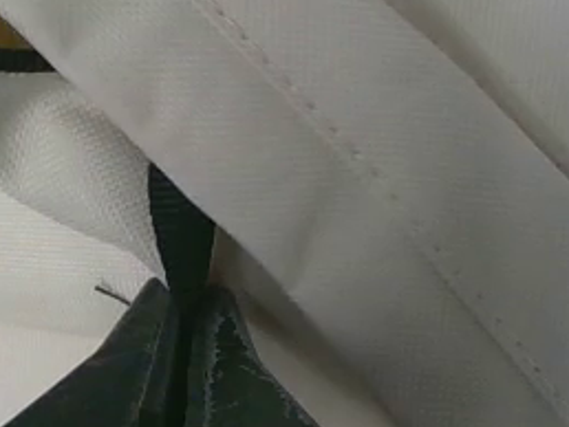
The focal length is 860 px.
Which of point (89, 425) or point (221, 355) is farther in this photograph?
point (221, 355)

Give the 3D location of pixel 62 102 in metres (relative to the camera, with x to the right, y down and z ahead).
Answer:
(-0.035, -0.017, 0.132)

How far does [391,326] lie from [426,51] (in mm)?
44

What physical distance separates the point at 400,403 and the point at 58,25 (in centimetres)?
8.0

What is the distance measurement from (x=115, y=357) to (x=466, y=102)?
6.2 cm

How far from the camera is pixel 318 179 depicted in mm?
129

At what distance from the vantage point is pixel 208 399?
94 millimetres

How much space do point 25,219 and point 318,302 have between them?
0.059 m

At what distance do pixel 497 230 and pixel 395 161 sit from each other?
19 millimetres

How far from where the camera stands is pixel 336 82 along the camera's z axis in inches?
4.93

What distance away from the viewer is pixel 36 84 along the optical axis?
0.132m

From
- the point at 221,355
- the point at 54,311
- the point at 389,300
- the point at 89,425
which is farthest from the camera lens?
the point at 54,311

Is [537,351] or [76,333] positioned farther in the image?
[76,333]

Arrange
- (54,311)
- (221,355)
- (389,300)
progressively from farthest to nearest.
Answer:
(54,311) > (389,300) > (221,355)

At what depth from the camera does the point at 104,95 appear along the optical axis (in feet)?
0.405

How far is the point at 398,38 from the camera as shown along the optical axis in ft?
0.407

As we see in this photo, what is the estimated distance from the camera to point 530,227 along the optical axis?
13.2 cm

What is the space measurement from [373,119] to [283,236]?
0.073 feet

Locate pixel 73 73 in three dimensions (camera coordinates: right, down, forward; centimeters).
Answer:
(-3.1, -2.0, 12.3)

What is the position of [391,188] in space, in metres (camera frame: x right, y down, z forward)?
(0.016, -0.004, 0.130)

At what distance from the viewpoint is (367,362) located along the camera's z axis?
0.140 metres

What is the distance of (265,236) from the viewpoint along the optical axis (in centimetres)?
13.1

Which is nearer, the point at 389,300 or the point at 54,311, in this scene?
the point at 389,300
